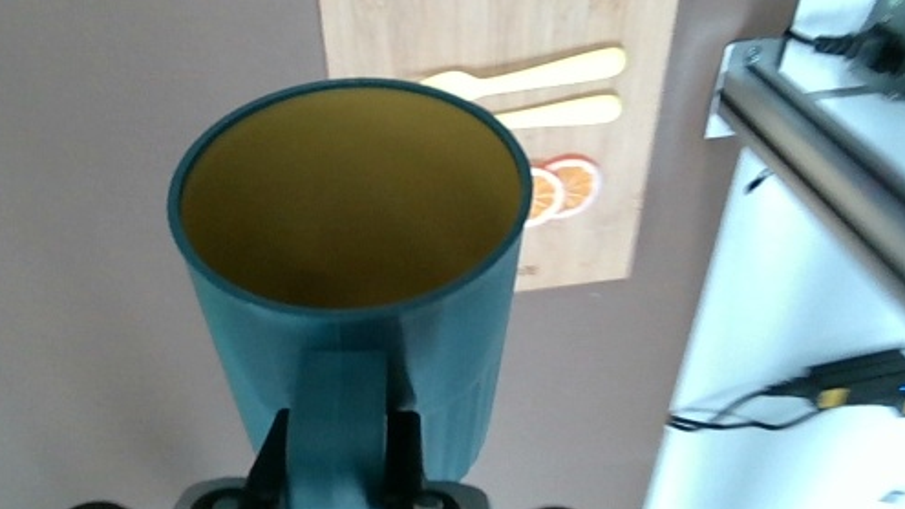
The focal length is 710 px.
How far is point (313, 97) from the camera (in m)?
0.182
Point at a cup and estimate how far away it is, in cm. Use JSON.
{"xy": [350, 213], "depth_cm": 19.7}
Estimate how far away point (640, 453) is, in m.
0.829
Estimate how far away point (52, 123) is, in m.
0.495
